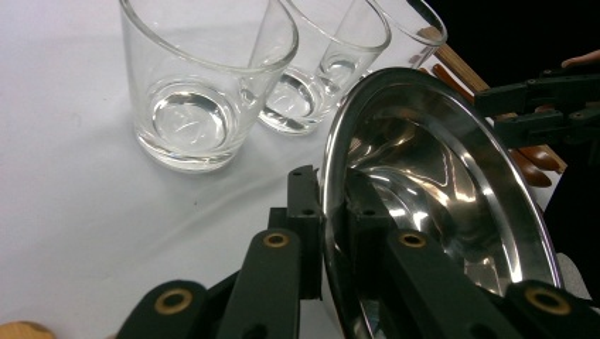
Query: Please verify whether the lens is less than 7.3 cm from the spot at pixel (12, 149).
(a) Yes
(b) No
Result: (b) No
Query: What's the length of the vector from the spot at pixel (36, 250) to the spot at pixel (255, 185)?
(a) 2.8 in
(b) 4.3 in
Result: (b) 4.3 in
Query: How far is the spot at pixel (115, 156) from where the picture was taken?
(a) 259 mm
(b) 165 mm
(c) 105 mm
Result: (b) 165 mm
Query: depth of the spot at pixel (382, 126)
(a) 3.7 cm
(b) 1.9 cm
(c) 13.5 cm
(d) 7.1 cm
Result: (c) 13.5 cm
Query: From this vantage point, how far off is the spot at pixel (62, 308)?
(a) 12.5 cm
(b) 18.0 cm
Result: (a) 12.5 cm
